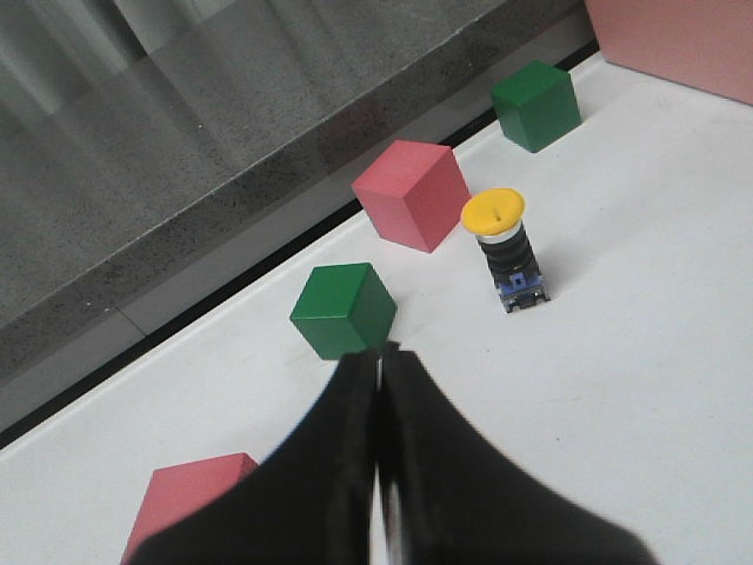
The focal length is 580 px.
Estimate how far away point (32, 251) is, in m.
0.551
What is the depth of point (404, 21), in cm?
56.4
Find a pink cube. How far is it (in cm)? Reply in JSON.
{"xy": [412, 193], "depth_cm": 42.4}
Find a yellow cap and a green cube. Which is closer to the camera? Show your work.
Yellow cap: pixel (492, 212), depth ≈ 33.4 cm
Green cube: pixel (344, 312), depth ≈ 37.3 cm
Depths: 33.4 < 37.3
Answer: yellow cap
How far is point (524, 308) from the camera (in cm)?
37.4
